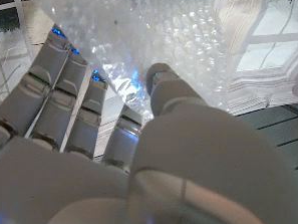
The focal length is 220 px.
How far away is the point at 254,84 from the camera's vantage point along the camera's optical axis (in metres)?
0.996

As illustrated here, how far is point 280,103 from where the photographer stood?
1.078 meters

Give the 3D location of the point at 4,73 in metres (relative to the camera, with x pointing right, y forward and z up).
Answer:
(-0.402, 0.542, 0.099)

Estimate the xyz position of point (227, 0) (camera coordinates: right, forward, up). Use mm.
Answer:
(204, 695, 289)

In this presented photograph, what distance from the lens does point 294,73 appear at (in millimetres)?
1004

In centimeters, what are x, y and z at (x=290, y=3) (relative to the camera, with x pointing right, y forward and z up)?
(39.8, 79.3, 30.0)

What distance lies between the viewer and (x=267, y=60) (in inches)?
36.61

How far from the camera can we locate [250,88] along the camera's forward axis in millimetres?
1004

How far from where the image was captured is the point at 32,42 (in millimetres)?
528

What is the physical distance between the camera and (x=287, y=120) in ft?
7.408

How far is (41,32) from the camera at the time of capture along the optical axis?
0.525 m

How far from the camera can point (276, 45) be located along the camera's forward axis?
88.3 cm
